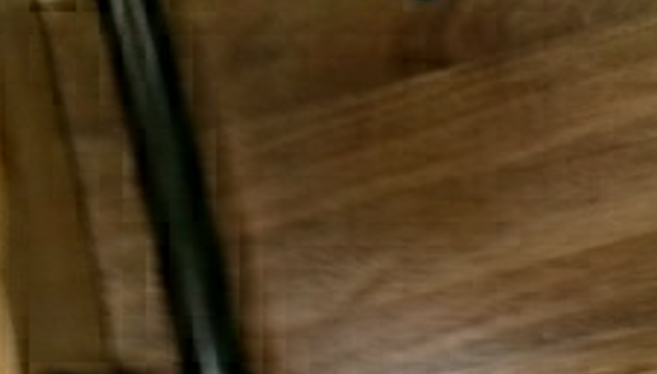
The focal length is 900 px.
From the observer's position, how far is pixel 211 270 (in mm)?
290

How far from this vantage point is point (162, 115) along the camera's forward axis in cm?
30.0

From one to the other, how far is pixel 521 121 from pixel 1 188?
0.20 m

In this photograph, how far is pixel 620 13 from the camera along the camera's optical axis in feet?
1.19

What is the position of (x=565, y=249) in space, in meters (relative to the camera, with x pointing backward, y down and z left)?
(-0.349, 0.025, -0.093)

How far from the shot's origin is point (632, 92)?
1.174 ft

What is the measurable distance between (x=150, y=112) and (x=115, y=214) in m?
0.08

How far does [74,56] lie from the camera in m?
0.38

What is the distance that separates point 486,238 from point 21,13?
199 millimetres

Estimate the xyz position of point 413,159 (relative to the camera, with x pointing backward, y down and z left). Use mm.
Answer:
(-361, -11, -34)

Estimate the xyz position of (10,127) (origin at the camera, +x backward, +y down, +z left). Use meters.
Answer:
(-0.308, -0.020, 0.106)

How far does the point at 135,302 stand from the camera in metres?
0.36

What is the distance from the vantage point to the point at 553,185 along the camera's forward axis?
354 mm

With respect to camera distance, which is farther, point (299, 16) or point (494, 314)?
point (299, 16)

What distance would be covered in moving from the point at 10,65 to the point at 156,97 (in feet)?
0.20

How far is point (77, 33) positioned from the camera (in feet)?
1.24

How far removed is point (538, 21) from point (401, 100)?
0.214ft

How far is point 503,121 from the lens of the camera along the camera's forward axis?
1.182 ft

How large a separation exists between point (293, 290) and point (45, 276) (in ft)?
0.31
